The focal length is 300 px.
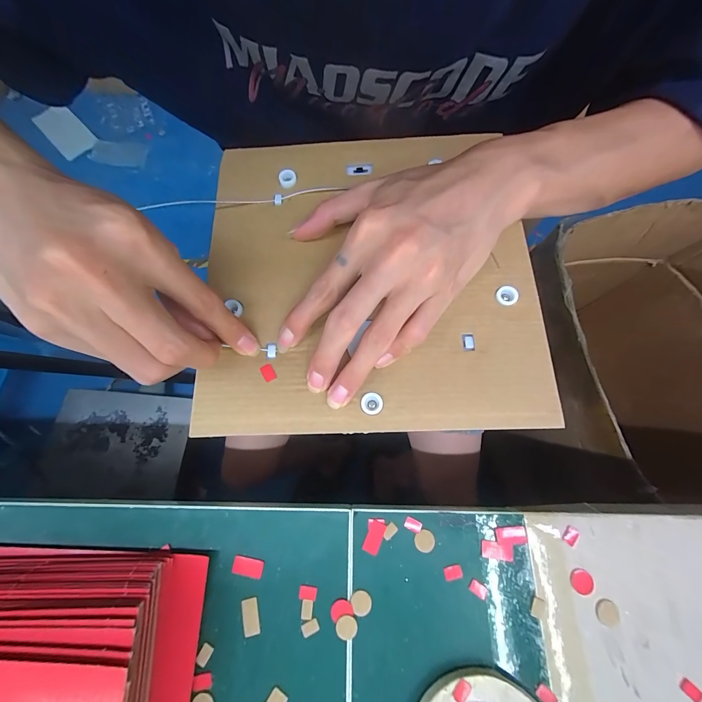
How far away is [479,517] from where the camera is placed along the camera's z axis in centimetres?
20.7

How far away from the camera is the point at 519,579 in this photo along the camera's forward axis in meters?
0.196

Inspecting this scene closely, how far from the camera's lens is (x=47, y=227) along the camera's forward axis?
0.117m

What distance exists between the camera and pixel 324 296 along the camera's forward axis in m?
0.175

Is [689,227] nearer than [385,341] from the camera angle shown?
No

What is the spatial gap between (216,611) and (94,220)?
23.3cm

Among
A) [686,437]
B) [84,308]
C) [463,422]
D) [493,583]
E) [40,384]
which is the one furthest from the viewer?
[40,384]

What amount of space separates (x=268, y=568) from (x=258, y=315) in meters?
0.170

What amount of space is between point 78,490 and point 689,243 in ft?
4.955

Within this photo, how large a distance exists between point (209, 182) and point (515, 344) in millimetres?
1496

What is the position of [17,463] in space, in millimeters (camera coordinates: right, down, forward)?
(-1048, 353, 947)

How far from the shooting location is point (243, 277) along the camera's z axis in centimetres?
20.4

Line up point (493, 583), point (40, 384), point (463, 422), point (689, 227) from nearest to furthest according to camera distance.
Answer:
1. point (463, 422)
2. point (493, 583)
3. point (689, 227)
4. point (40, 384)

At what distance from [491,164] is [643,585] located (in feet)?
0.905

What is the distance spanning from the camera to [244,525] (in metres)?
0.212

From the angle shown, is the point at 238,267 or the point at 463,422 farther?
the point at 238,267

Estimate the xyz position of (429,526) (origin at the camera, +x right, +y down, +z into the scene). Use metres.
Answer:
(0.054, 0.121, 0.208)

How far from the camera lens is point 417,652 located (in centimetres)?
18.7

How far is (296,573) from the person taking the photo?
20.2 centimetres

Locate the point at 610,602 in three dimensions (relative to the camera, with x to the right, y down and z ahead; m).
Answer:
(0.162, 0.157, 0.189)

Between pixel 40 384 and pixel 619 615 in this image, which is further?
pixel 40 384

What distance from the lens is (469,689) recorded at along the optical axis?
0.175m

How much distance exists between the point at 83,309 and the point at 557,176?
25.5cm
